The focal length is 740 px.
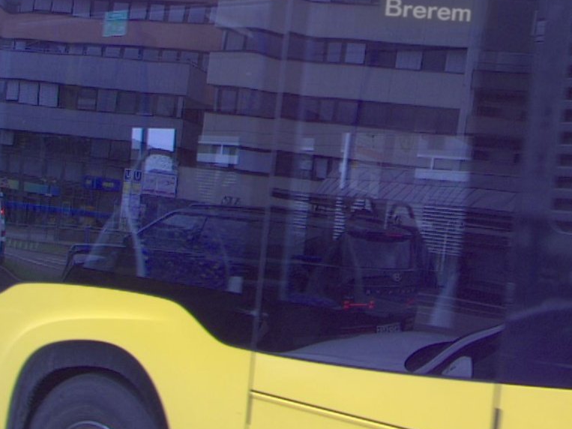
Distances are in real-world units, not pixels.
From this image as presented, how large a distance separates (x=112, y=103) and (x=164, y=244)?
11.9 ft

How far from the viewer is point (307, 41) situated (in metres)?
2.51

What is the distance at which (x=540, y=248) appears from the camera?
1.86m

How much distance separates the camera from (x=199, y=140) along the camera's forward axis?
21.0 ft

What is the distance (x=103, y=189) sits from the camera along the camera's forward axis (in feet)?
22.5

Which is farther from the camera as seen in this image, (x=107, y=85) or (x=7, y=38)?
(x=107, y=85)

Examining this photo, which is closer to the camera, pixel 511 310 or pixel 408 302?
pixel 511 310

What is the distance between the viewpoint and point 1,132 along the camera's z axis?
3.61 m

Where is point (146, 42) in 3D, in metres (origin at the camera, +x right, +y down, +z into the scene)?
(-0.70, -0.87, 4.29)

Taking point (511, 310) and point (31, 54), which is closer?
point (511, 310)

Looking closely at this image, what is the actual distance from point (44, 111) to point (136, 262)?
4.67 metres

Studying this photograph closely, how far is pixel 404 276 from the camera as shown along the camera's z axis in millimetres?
4474

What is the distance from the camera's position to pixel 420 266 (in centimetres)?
472

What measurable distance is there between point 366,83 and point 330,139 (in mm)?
1046

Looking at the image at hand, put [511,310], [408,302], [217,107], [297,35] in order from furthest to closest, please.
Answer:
1. [217,107]
2. [408,302]
3. [297,35]
4. [511,310]

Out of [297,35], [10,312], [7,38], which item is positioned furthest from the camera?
[7,38]

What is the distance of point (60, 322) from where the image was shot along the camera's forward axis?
10.4ft

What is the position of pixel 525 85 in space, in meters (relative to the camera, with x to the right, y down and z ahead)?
(0.65, -0.34, 1.97)

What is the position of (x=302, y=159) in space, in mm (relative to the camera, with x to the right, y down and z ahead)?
(65, -173, 2534)

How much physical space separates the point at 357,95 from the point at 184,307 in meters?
2.45

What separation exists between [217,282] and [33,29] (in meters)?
1.36

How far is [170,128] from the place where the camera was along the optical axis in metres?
6.55

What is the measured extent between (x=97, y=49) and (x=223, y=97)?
3.92 ft
